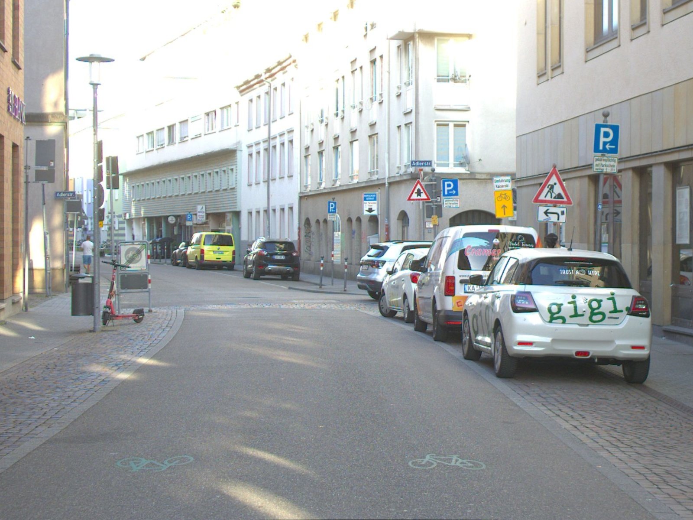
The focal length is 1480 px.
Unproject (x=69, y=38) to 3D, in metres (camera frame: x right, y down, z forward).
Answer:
(-8.24, -6.55, 44.28)

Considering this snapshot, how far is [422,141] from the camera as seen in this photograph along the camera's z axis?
47579mm

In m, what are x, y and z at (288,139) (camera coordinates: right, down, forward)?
(-2.87, -5.94, 73.80)

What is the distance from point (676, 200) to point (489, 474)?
561 inches

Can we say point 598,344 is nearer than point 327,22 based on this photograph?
Yes

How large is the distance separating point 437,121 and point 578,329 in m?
30.1

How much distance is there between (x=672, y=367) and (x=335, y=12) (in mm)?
43997

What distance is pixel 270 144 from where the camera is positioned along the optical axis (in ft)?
258

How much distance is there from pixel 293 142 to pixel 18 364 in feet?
176

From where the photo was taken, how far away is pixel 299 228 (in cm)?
7215

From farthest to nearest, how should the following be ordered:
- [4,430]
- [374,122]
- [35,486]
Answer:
[374,122] → [4,430] → [35,486]

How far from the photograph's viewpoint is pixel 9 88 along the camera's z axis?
26.7 m

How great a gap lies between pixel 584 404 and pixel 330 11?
4834 cm

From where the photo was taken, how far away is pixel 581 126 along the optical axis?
29.5 meters

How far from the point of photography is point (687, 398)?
51.7 feet

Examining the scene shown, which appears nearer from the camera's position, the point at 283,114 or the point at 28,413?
the point at 28,413

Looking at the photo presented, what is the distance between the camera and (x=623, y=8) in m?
26.8

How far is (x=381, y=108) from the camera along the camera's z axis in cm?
5297

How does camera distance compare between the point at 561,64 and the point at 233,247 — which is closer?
the point at 561,64

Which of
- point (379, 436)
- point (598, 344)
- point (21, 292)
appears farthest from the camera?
point (21, 292)

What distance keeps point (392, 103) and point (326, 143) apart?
43.7ft

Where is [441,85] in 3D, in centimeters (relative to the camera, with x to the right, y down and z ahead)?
(294, -539, 4602)

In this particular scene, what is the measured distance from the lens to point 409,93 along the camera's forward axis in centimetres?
4882
